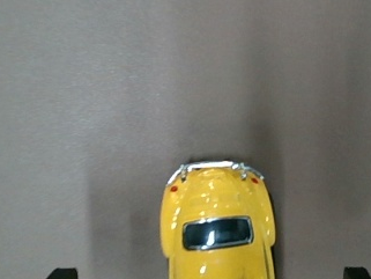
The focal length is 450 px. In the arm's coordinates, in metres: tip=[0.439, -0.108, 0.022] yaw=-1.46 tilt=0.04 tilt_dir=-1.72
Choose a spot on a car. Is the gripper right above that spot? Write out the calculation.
Car: at (220, 276)
Going straight down, the gripper lands at: (212, 276)
Error right in the image ≈ 0.003 m
Error up in the image ≈ 0.003 m
Image right, in the arm's axes = (cos(yaw), sin(yaw)) = (cos(-1.46), sin(-1.46)) = (0.111, -0.994)
Image up, in the arm's axes = (-sin(yaw), cos(yaw)) = (0.994, 0.111)
Move = error right × image right + error up × image up = 0.003 × (0.111, -0.994) + 0.003 × (0.994, 0.111) = (0.003, -0.003) m
Target = tip + move = (0.439, -0.108) + (0.003, -0.003) = (0.442, -0.111) m
Length of the move = √(0.003² + (-0.003)²) = 0.004 m
Lined up (within 0.02 m)? 0.004 < 0.02, so yes
